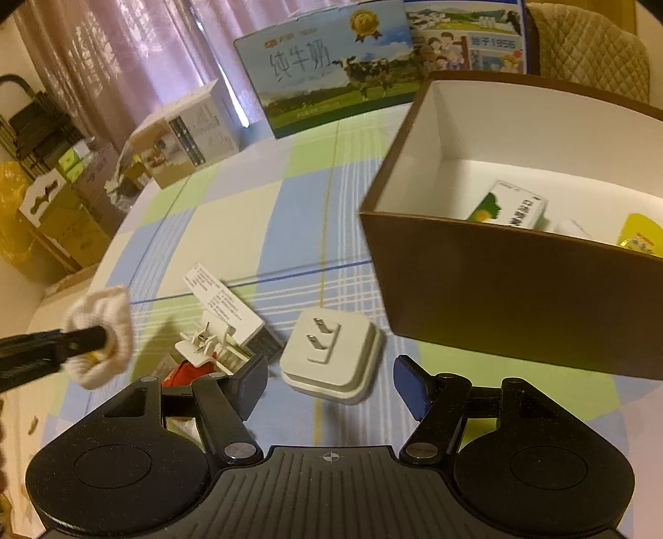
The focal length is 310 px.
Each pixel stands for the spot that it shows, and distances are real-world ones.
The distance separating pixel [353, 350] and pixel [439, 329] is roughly 2.3 inches.
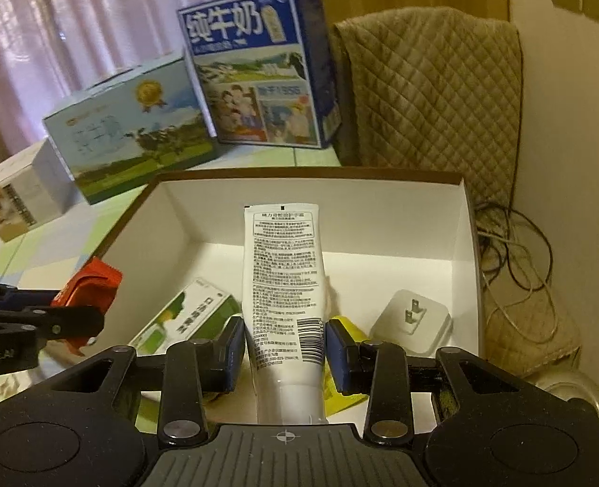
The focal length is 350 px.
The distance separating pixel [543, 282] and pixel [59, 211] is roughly 41.6 inches.
